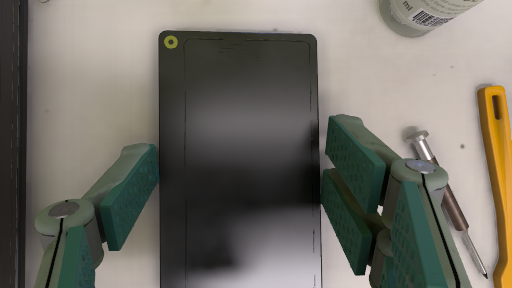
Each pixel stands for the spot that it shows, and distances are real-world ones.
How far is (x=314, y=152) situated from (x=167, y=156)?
6.9 cm

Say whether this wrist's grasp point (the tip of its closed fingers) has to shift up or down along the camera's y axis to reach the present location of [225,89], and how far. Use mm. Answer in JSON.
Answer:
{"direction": "up", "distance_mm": 39}

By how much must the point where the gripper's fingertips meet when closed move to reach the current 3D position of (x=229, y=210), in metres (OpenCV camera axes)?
(-0.006, 0.017, 0.016)

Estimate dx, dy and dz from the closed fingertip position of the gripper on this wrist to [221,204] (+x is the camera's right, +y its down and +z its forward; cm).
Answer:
(-1.0, 1.5, 1.5)

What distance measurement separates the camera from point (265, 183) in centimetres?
14.8

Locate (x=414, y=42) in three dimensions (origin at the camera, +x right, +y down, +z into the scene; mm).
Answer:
(87, -56, 172)

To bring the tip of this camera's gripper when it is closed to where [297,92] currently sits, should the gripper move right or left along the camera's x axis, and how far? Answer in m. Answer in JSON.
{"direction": "right", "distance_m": 0.026}

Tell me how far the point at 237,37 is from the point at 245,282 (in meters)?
0.115

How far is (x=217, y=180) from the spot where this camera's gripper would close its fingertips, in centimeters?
2.0

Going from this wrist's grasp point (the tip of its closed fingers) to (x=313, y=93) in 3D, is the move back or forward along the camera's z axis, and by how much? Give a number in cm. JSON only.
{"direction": "forward", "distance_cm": 2.2}

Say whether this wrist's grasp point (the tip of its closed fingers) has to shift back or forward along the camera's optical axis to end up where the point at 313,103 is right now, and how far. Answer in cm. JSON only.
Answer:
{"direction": "forward", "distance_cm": 2.2}

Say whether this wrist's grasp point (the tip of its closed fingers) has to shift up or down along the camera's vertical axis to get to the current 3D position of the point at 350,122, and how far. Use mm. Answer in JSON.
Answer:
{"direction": "up", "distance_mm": 22}

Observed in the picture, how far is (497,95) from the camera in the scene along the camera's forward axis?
17.1cm

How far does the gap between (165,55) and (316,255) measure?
4.64 inches

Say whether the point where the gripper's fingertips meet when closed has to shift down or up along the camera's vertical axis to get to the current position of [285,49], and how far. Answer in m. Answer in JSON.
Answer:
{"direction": "up", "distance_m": 0.059}

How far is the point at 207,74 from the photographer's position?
14.6 cm

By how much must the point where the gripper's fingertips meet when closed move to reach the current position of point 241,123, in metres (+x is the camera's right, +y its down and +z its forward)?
(-0.001, -0.023, 0.018)

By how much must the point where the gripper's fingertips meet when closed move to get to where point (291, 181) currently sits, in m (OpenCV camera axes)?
(0.023, 0.004, 0.019)

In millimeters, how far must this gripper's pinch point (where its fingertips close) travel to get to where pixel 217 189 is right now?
21

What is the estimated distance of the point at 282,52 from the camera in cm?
15.0
